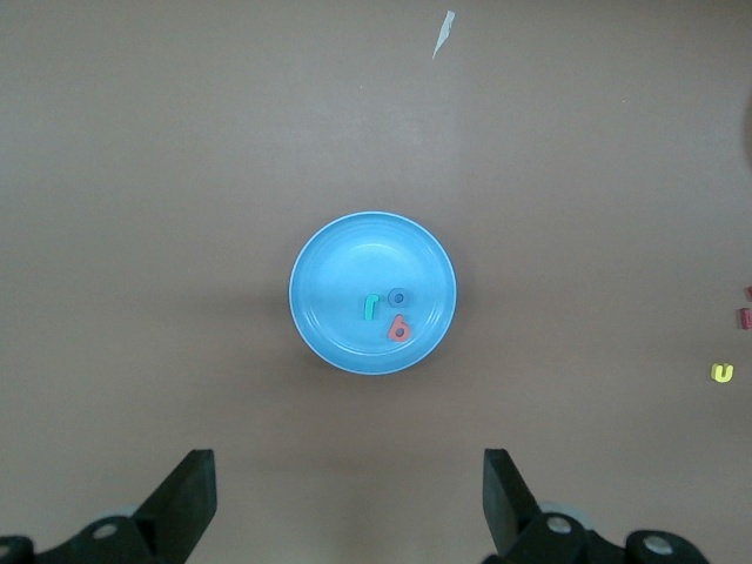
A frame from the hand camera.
**Question:** Calculate the end-effector-frame translation, excluding approach, that aligns the gripper with the blue plate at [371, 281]. (Unit: cm)
**Answer:** You point straight at the blue plate after moving 0.0 centimetres to the right and 3.4 centimetres up.

**Question:** how far in front of the tool tip is the blue plate, along the approach
(Unit: cm)
**Answer:** Depth-wise, along the approach, the blue plate lies in front of the fingers by 39.7 centimetres.

